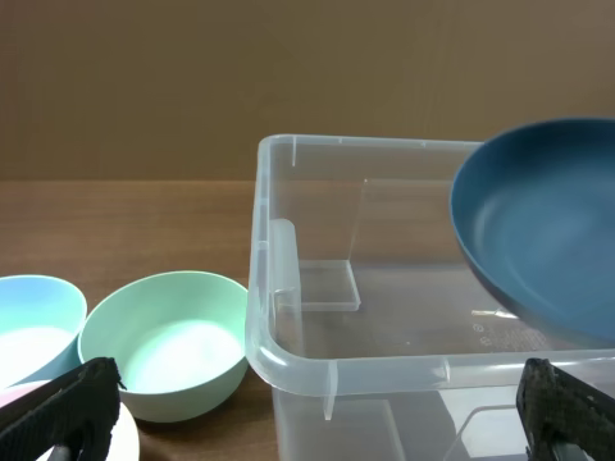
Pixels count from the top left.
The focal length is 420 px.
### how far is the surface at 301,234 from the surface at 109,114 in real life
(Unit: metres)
0.329

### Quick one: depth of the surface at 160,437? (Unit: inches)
10.4

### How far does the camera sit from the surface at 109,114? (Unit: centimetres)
54.6

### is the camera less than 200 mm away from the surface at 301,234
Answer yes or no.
No

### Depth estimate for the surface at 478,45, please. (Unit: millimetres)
547

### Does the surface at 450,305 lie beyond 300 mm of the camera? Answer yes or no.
Yes

